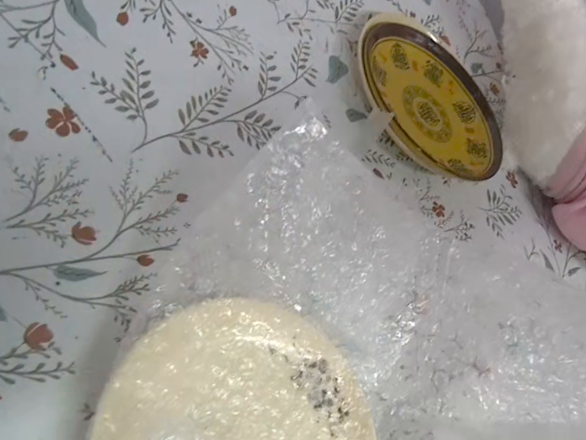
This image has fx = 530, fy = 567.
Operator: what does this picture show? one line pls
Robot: A floral-print surface with a cream round item in clear plastic, a patterned yellow round piece, and something fluffy white and pink at the side.
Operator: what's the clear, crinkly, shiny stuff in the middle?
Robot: bubble wrap or similar clear plastic packaging
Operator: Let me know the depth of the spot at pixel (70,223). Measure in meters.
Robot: 0.277 metres.
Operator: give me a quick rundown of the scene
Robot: A white surface with a leaf and flower print has a round cream item with dark markings on it, under or inside clear crinkly plastic. Near the top right is a yellow, dark-rimmed round piece with ornate patterns. Something white and fluffy with a pink part sits at the right edge.
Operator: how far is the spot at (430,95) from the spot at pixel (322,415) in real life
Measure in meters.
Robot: 0.296 metres.
